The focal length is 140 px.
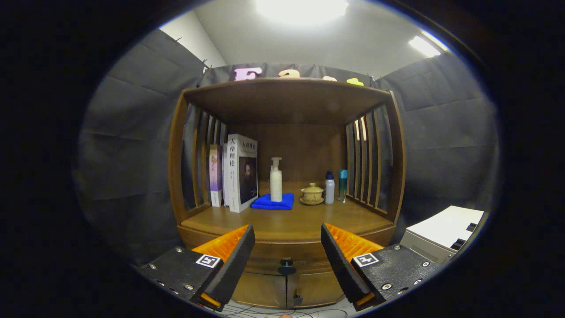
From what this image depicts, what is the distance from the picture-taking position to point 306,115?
0.500 meters

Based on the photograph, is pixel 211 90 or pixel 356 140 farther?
pixel 356 140

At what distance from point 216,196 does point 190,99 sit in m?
0.354

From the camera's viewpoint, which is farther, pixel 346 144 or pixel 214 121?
pixel 346 144

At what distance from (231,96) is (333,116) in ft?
1.214

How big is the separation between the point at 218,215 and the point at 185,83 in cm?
123.7

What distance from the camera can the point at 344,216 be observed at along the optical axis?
363 mm

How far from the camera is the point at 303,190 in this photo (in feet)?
1.642

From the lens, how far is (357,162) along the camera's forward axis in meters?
0.508

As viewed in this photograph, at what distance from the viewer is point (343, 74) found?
3.895 ft

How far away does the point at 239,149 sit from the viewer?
417 mm

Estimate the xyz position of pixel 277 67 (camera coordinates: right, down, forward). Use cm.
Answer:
(-8.3, -114.4, 115.7)

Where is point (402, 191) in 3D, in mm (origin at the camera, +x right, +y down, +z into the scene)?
(281, 74, 259)

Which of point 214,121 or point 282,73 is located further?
point 282,73

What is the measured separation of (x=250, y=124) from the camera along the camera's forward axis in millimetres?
603

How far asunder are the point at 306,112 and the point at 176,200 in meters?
0.487

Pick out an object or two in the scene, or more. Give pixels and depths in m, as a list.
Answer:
- dark knob (286, 266): 0.242 m
- wooden cabinet (287, 194): 0.564 m

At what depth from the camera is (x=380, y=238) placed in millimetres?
251
